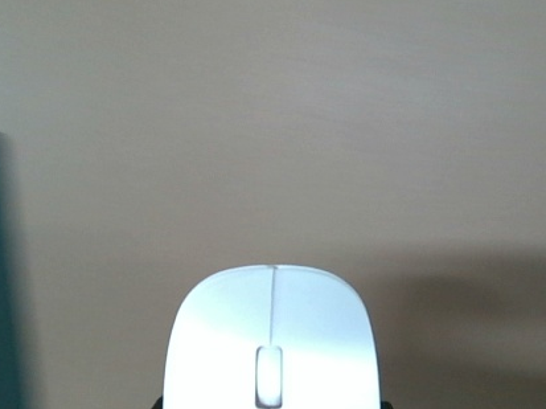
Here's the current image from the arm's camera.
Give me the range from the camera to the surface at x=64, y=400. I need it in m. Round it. 0.33 m.
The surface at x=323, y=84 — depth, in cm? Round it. 26 cm.
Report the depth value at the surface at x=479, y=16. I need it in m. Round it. 0.23 m.
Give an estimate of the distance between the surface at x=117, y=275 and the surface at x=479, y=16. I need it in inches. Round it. 9 in.
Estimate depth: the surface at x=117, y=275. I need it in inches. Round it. 12 in.
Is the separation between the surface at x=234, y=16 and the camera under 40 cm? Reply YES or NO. YES.
